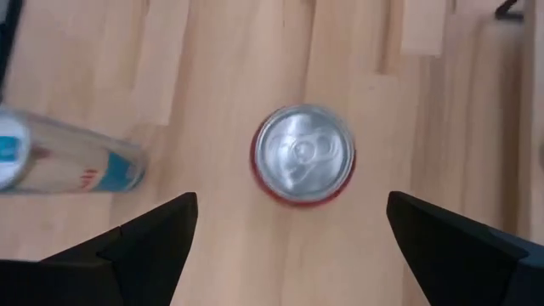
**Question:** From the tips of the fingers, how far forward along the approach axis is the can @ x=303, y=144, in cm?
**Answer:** 5.1 centimeters.

